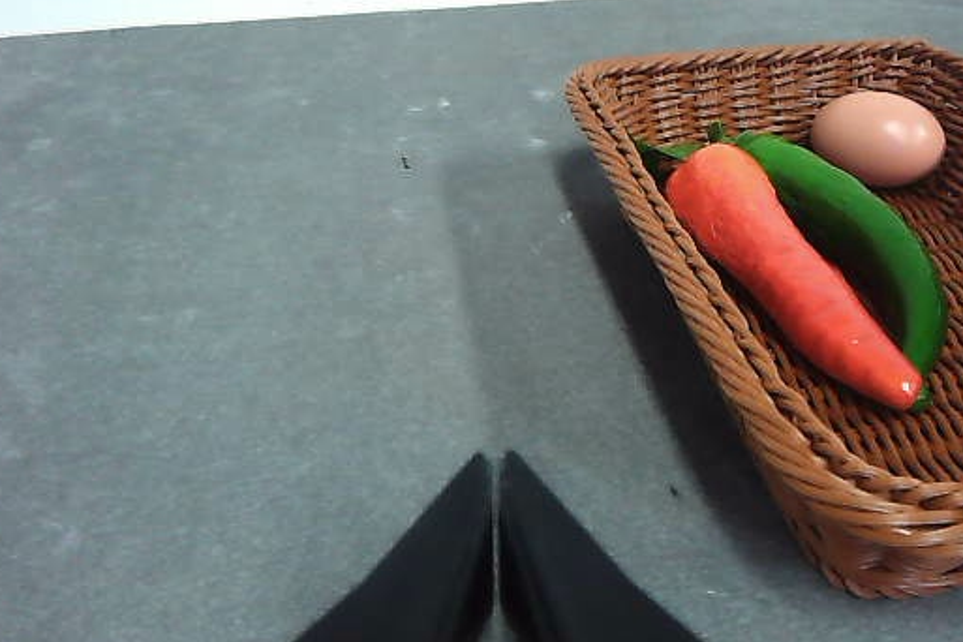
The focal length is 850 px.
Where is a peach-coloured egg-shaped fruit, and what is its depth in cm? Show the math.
Pixel: (877, 136)
Endpoints: (828, 103), (933, 169)
Span in the image = sqrt((933 - 828)**2 + (169 - 103)**2) = 124 px
Real span ~ 5.6 cm
Depth = focal length * real span / span in the image = 850 * 5.6 / 124 = 38.4 cm
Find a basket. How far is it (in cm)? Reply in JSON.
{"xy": [727, 365], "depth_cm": 23.2}
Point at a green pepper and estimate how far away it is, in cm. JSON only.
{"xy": [868, 235], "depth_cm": 33.2}
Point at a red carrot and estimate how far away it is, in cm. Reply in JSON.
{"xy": [783, 273], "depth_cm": 30.7}
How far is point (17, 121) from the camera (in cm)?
54.7
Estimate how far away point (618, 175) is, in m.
0.33
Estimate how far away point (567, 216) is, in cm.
42.5
